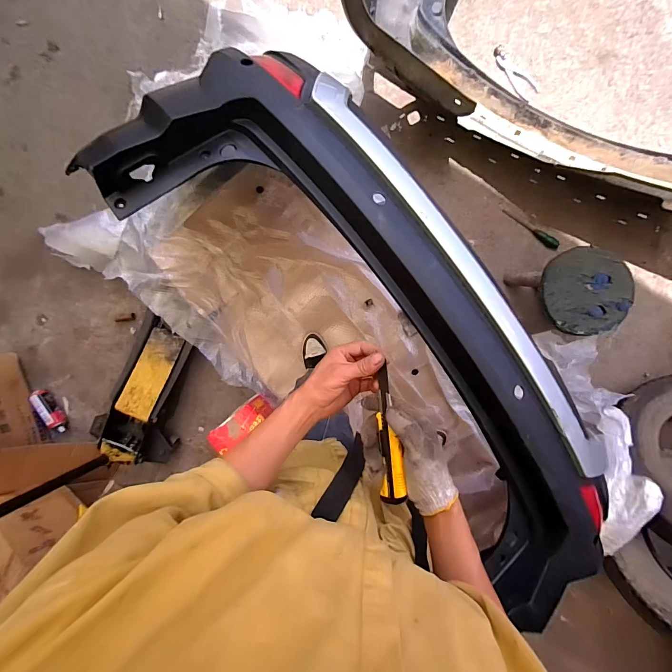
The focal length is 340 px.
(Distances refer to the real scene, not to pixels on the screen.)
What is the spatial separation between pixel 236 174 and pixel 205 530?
1.336m

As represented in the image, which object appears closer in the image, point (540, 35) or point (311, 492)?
point (311, 492)

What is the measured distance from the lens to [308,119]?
2.390 ft

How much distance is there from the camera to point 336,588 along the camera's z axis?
0.882ft

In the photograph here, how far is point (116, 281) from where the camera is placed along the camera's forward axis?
1.495 metres

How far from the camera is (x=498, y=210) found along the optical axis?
1345mm

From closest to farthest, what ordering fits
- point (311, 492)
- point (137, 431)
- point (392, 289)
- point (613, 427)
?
point (311, 492)
point (392, 289)
point (613, 427)
point (137, 431)

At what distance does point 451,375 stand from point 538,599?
51.9 cm

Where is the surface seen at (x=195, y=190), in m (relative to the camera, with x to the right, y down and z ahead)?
(-0.540, -0.560, 1.317)

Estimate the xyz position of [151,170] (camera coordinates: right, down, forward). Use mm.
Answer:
(-415, -374, 772)

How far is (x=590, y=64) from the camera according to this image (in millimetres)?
1272

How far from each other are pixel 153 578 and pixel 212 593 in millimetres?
40

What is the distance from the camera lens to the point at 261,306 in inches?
54.72

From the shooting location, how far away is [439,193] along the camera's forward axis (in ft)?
4.541

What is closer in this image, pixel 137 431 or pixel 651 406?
pixel 651 406

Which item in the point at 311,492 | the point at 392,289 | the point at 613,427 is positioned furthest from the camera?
the point at 613,427

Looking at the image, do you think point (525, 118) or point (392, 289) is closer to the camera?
point (392, 289)

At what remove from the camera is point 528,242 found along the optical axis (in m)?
1.325

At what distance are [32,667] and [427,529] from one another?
0.384 meters

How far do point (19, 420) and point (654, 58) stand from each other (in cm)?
286.3

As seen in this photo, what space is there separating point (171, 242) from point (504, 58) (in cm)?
145.4

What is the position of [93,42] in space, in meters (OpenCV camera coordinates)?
(-0.957, -1.160, 1.356)

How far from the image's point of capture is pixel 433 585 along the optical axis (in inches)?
12.12
